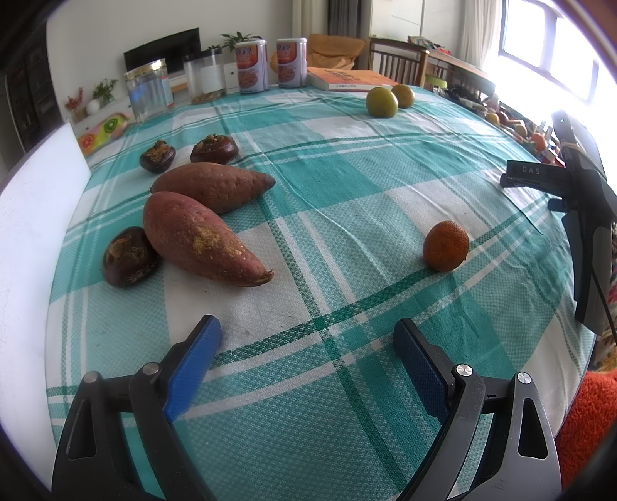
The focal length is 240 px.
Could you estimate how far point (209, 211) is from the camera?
126 mm

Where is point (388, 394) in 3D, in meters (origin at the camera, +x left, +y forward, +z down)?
(-0.039, 0.092, 0.065)

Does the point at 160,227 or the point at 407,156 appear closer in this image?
the point at 160,227

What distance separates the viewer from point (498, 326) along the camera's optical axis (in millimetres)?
110

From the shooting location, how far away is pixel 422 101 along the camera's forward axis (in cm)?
41.8

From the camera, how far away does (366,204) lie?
175 millimetres

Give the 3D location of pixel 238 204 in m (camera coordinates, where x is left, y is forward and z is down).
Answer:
(0.048, 0.163, -0.036)

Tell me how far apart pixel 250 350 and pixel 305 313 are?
0.110 feet

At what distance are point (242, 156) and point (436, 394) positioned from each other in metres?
0.241

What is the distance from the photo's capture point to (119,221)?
167 millimetres

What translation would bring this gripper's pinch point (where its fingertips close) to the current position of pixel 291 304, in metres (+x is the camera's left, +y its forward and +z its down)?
(0.007, -0.008, -0.009)

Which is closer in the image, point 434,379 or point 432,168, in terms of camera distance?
point 434,379

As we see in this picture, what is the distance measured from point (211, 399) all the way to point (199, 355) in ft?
0.084

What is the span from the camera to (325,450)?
0.252ft

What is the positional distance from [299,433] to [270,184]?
15.5cm

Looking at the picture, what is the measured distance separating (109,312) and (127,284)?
0.025 metres

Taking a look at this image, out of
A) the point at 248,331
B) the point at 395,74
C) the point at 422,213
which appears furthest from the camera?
the point at 395,74

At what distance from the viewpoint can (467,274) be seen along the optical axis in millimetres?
135

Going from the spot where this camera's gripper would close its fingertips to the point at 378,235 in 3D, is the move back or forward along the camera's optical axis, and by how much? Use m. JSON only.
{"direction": "forward", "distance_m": 0.022}

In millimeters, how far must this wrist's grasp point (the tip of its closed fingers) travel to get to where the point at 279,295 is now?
20

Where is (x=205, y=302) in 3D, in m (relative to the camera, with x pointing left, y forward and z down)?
(0.056, 0.123, 0.026)

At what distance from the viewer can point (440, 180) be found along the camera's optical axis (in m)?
0.205

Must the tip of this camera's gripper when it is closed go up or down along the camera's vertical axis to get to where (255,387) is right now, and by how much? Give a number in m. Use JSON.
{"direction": "down", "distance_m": 0.026}

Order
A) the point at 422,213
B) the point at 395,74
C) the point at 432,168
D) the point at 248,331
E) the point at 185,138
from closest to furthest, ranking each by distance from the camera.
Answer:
1. the point at 248,331
2. the point at 422,213
3. the point at 432,168
4. the point at 185,138
5. the point at 395,74

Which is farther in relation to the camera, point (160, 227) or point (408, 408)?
point (160, 227)

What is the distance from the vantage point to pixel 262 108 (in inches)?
12.69

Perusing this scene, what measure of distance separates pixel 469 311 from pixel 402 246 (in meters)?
0.062
